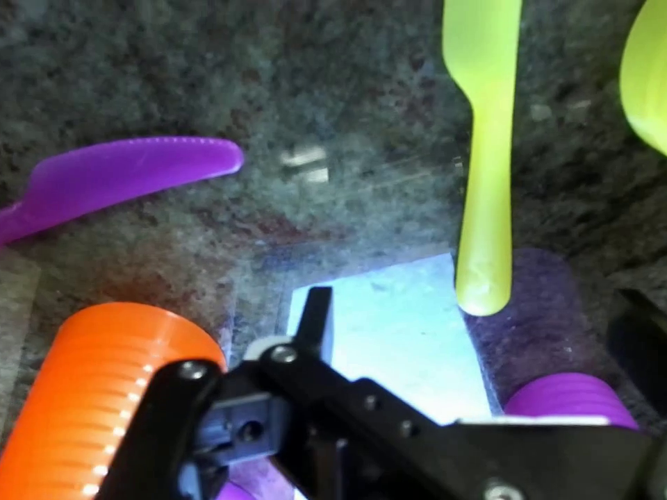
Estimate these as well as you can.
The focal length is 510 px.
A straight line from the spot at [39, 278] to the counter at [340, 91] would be 5.8 inches long.
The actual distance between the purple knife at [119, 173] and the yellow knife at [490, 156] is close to 5.1 inches.
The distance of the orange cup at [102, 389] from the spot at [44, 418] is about 0.8 inches.
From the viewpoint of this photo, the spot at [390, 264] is 8.1 inches away.
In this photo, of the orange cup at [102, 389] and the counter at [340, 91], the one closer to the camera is the counter.
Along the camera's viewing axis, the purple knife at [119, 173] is 7.3 inches out.
